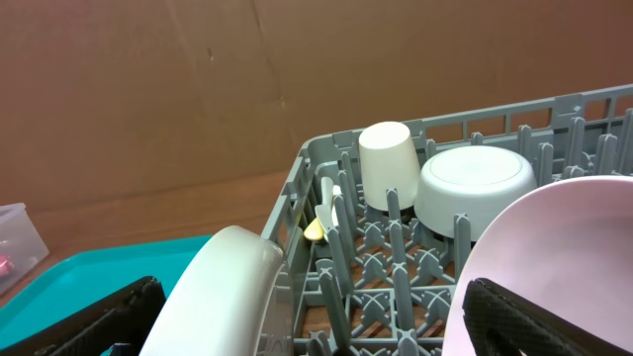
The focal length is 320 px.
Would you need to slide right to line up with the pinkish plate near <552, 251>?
yep
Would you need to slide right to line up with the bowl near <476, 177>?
yep
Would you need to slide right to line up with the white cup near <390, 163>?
yep
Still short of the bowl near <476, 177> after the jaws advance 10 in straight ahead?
nope
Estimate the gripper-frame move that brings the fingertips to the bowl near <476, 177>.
5.7 in right, then 1.9 in down, then 7.5 in forward
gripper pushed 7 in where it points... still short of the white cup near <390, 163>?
yep
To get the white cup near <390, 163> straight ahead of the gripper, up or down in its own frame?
down
